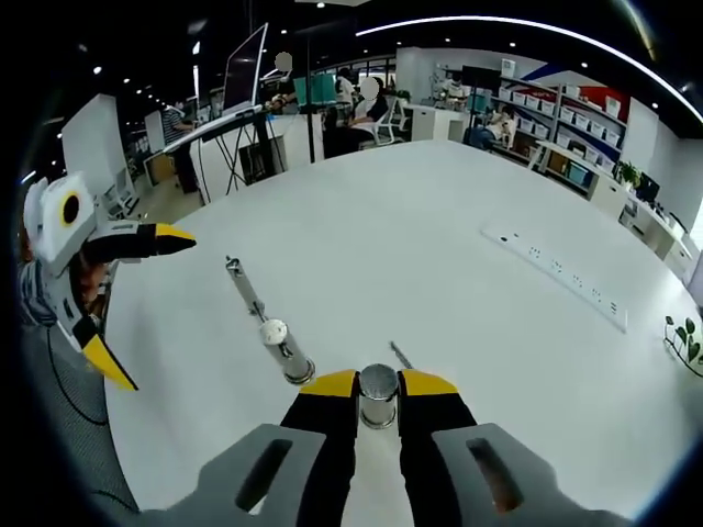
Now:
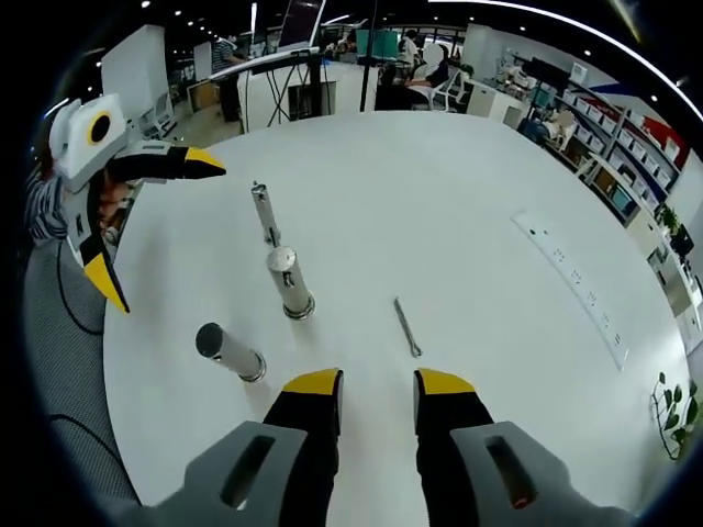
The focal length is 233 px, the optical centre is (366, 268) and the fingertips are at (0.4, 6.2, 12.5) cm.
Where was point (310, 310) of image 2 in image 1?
[312, 373]
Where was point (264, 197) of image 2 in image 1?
[239, 271]
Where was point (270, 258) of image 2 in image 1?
[262, 333]
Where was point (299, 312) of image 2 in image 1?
[301, 377]
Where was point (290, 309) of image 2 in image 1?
[292, 375]
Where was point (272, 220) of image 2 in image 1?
[253, 293]
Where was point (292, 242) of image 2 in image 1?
[277, 309]
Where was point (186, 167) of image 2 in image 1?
[157, 243]
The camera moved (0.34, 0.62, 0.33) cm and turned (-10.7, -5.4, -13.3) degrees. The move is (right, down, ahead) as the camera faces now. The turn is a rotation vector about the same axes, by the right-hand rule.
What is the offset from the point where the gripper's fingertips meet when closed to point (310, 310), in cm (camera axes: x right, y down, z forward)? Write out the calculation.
Same point in image 1: (312, 373)
Lens distortion: too large to triangulate
Estimated depth ≈ 17.7 cm
Right of the camera ≈ -4.4 cm
Down from the camera ≈ 3.3 cm
From the fingertips = (right, down, depth) - fingertips = (-4.4, 3.3, 17.7) - (0.4, 6.2, 12.5) = (-4.8, -2.9, 5.2) cm
Between the fingers? no
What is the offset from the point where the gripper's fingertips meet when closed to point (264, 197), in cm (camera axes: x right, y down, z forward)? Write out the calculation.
Same point in image 1: (239, 271)
Lens distortion: too large to triangulate
Estimated depth ≈ 17.5 cm
Right of the camera ≈ -8.5 cm
Down from the camera ≈ -6.0 cm
From the fingertips = (right, down, depth) - fingertips = (-8.5, -6.0, 17.5) - (0.4, 6.2, 12.5) = (-8.9, -12.2, 5.0) cm
Between the fingers? no
